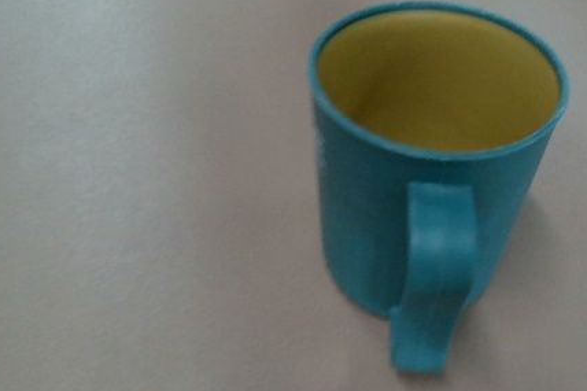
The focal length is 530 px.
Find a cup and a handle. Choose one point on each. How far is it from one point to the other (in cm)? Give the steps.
Cup: at (442, 99), depth: about 20.9 cm
Handle: at (442, 216), depth: about 14.1 cm
Difference in the image plane: about 4.6 cm
Depth difference = 20.9 - 14.1 = 6.8 cm
Total distance = sqrt(difference in the image plane^2 + depth difference^2) = sqrt(4.6^2 + 6.8^2) = 8.2 cm
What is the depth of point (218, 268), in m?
0.226
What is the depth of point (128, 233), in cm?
23.6
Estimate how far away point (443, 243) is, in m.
0.138
